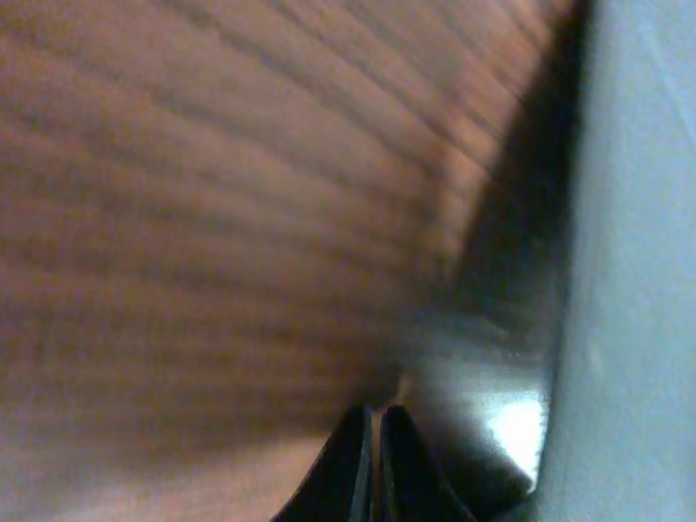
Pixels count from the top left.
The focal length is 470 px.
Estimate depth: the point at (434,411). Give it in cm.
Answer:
12.2 centimeters
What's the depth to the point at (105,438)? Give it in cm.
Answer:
6.3 centimeters
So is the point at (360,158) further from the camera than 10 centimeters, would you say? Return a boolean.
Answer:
false
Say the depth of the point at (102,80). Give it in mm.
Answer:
42 millimeters
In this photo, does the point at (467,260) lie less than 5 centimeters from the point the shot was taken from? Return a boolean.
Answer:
false
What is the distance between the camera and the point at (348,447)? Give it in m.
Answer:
0.073 meters
